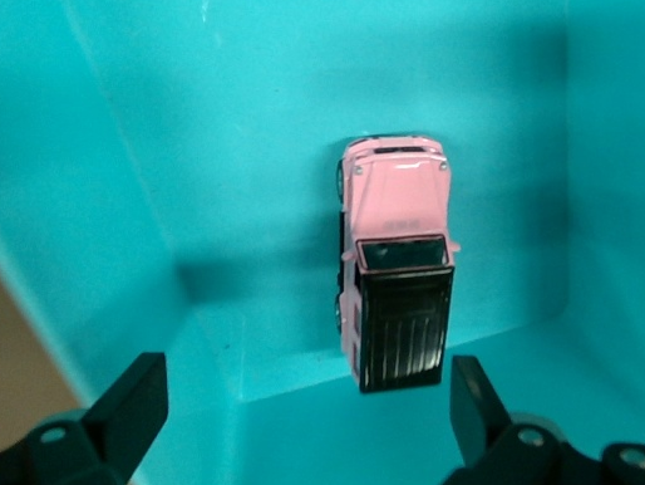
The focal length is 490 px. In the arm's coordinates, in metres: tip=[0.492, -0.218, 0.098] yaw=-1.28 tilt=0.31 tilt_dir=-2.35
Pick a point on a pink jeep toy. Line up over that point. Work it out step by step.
Pink jeep toy: pixel (395, 264)
Where the gripper would land: (292, 230)
Offset right in the picture ≈ 0.045 m
Offset up in the picture ≈ 0.000 m
Picture right, in the arm's axes = (cos(yaw), sin(yaw)) = (cos(-1.28), sin(-1.28)) = (0.287, -0.958)
Picture up, in the arm's axes = (-sin(yaw), cos(yaw)) = (0.958, 0.287)
Move = offset right × picture right + offset up × picture up = 0.045 × (0.287, -0.958) + 0.000 × (0.958, 0.287) = (0.013, -0.043) m
Goal = tip + move = (0.492, -0.218) + (0.013, -0.043) = (0.505, -0.261) m
Length of the move = √(0.013² + (-0.043)²) = 0.045 m
Lined up before moving (within 0.02 m)? 0.045 ≥ 0.02, so no
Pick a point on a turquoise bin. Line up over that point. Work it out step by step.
Turquoise bin: pixel (168, 74)
Where the gripper would land: (292, 230)
Offset right in the picture ≈ -0.050 m
Offset up in the picture ≈ 0.084 m
Picture right, in the arm's axes = (cos(yaw), sin(yaw)) = (cos(-1.28), sin(-1.28)) = (0.287, -0.958)
Picture up, in the arm's axes = (-sin(yaw), cos(yaw)) = (0.958, 0.287)
Move = offset right × picture right + offset up × picture up = -0.050 × (0.287, -0.958) + 0.084 × (0.958, 0.287) = (0.066, 0.072) m
Goal = tip + move = (0.492, -0.218) + (0.066, 0.072) = (0.558, -0.146) m
Length of the move = √(0.066² + 0.072²) = 0.098 m
Lined up before moving (within 0.02 m)? 0.098 ≥ 0.02, so no
